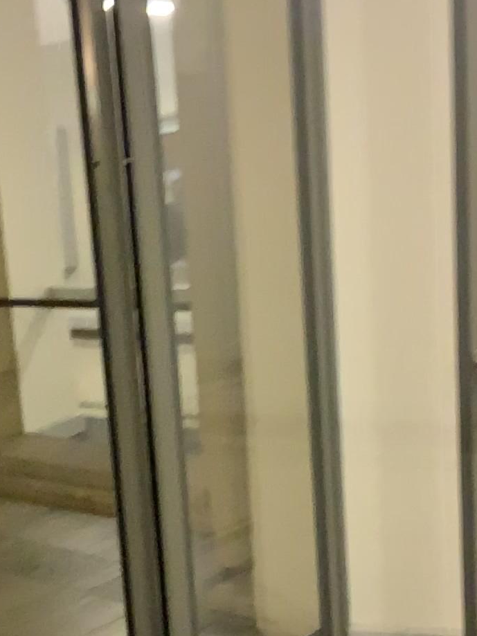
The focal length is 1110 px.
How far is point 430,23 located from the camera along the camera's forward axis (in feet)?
10.3

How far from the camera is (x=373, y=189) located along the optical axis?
10.1ft

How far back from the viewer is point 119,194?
8.32ft

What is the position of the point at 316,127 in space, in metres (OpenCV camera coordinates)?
(0.18, -0.43, 2.55)

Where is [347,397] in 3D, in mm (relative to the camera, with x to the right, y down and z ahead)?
(303, 221, 3085)

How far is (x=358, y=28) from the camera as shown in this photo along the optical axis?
2957mm

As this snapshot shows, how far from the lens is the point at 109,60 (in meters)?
2.52

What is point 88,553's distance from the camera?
4.60 m

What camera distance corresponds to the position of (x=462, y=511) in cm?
269

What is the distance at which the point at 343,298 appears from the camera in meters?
2.82

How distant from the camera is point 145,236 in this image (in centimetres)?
250

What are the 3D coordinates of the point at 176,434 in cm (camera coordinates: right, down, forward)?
(-15, 27, 259)
